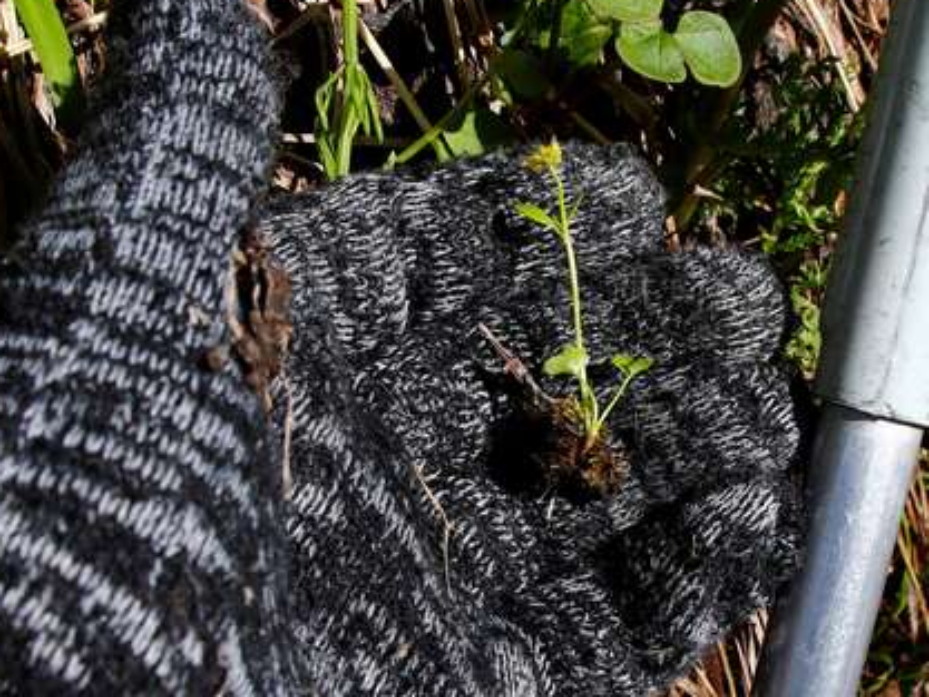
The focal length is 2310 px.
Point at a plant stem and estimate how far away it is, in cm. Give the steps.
Position in the image: (575, 310)
Edge pixels: (558, 168), (591, 444)
Size in the image = sqrt((591 - 558)^2 + (444 - 168)^2) = 278 px
Real size ≈ 4.7 cm
Depth = focal length * real size / size in the image = 2310 * 4.7 / 278 = 39.1 cm
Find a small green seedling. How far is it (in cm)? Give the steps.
Position in the image: (578, 346)
Edge pixels: (542, 145), (602, 439)
Size in the image = sqrt((602 - 542)^2 + (439 - 145)^2) = 300 px
Real size ≈ 5.0 cm
Depth = focal length * real size / size in the image = 2310 * 5.0 / 300 = 38.5 cm
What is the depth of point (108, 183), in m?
0.33
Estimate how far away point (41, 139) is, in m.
0.38
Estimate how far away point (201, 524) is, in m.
0.32
